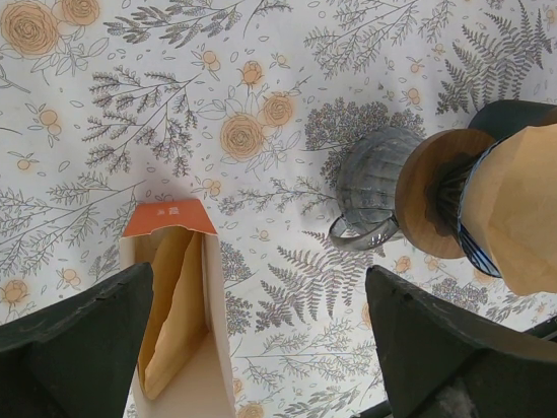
Of pixel (230,340) and pixel (554,240), the shallower in depth is pixel (554,240).
Looking at pixel (405,134) and pixel (432,152), the camera sits closer to pixel (432,152).
A string stretched from pixel (405,134) to pixel (391,55) would measure 83 mm.
Pixel (239,106) lies at roughly 351 mm from the camera.
The actual distance between pixel (230,340) and pixel (239,106) is close to 223 mm.
In this image, the depth of pixel (391,55) is roughly 387 mm.
